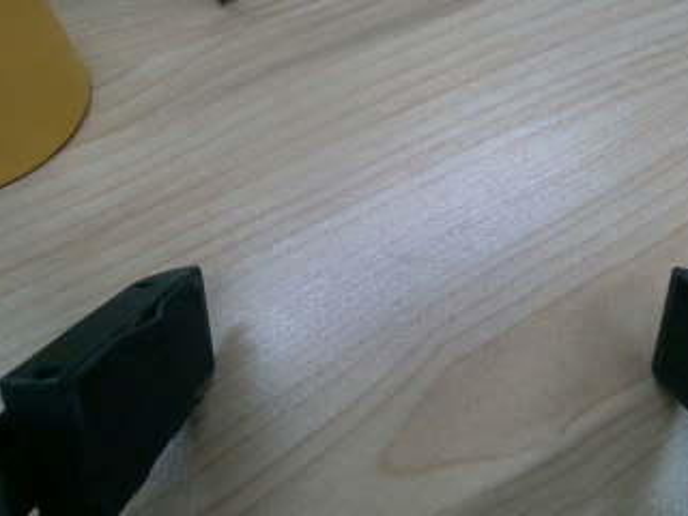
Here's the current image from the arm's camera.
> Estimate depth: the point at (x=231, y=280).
Depth: 10.8 cm.
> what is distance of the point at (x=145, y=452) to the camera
Depth: 7.0 cm.
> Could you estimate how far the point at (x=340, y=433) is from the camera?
Roughly 9.1 cm.
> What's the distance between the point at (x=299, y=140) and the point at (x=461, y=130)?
Somewhere around 4.3 cm.
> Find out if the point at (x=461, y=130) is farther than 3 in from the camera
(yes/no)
Yes.
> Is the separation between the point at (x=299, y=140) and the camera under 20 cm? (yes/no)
Yes.
